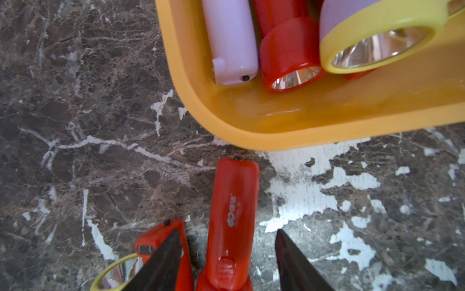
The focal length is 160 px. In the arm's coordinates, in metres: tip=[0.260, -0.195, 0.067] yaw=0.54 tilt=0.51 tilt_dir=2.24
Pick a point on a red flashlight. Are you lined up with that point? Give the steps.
Red flashlight: at (233, 202)
Going straight down, the gripper lands at: (229, 223)
Gap right in the picture ≈ 0.002 m
Gap up in the picture ≈ 0.014 m
Picture right, in the arm's axes = (cos(yaw), sin(yaw)) = (cos(0.54), sin(0.54)) = (0.858, 0.514)
Picture up, in the arm's axes = (-sin(yaw), cos(yaw)) = (-0.514, 0.858)
Move = gap right * picture right + gap up * picture up = 0.002 * (0.858, 0.514) + 0.014 * (-0.514, 0.858) = (-0.005, 0.013) m
New position = tip + move = (0.260, -0.195) + (-0.005, 0.013) = (0.255, -0.182) m
Distance to move = sqrt((-0.005)^2 + 0.013^2) = 0.014 m
Lined up (within 0.02 m)? 0.014 < 0.02, so yes
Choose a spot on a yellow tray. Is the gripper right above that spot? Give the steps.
Yellow tray: at (251, 141)
Going straight down, the gripper lands at: (229, 223)
Gap right in the picture ≈ 0.013 m
Gap up in the picture ≈ 0.051 m
Picture right, in the arm's axes = (cos(yaw), sin(yaw)) = (cos(0.54), sin(0.54)) = (0.858, 0.514)
Picture up, in the arm's axes = (-sin(yaw), cos(yaw)) = (-0.514, 0.858)
Move = gap right * picture right + gap up * picture up = 0.013 * (0.858, 0.514) + 0.051 * (-0.514, 0.858) = (-0.015, 0.050) m
New position = tip + move = (0.260, -0.195) + (-0.015, 0.050) = (0.245, -0.145) m
Distance to move = sqrt((-0.015)^2 + 0.050^2) = 0.052 m
Lined up (within 0.02 m)? 0.052 >= 0.02, so no
